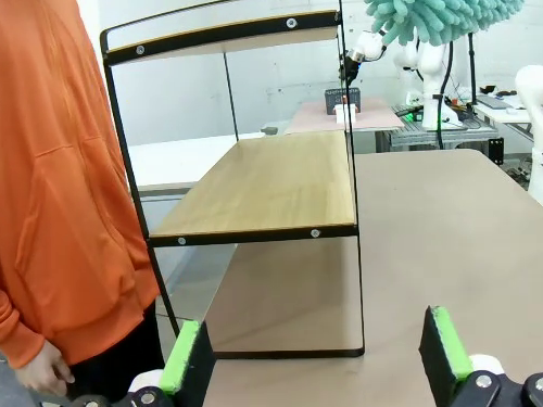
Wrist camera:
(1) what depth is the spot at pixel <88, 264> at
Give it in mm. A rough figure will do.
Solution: about 531 millimeters
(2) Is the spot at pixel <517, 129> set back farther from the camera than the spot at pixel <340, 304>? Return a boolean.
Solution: true
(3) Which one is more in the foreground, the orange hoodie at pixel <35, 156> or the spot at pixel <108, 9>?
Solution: the orange hoodie at pixel <35, 156>
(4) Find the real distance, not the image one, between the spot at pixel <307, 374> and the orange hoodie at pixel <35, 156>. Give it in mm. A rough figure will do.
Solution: about 440 millimeters
